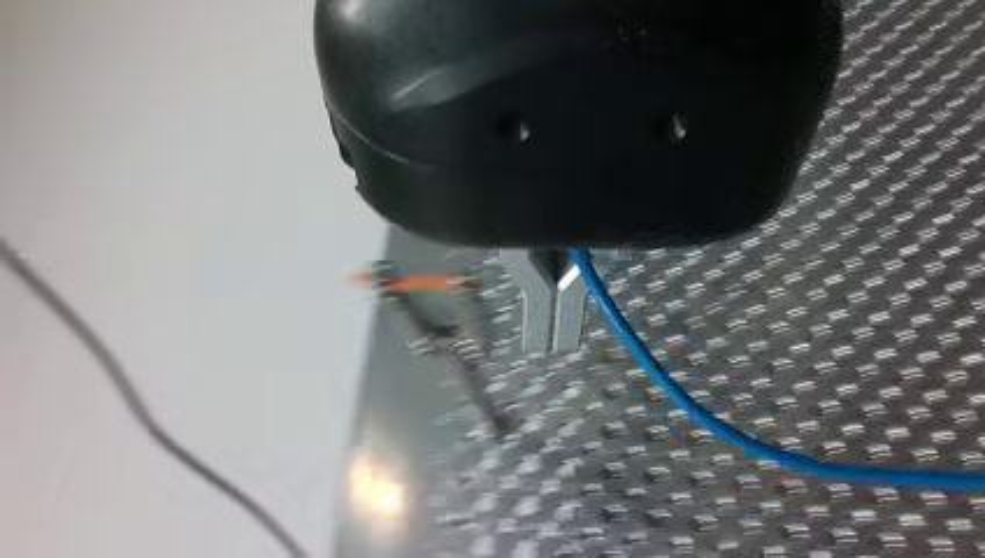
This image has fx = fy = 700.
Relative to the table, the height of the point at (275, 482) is 0.0 cm.
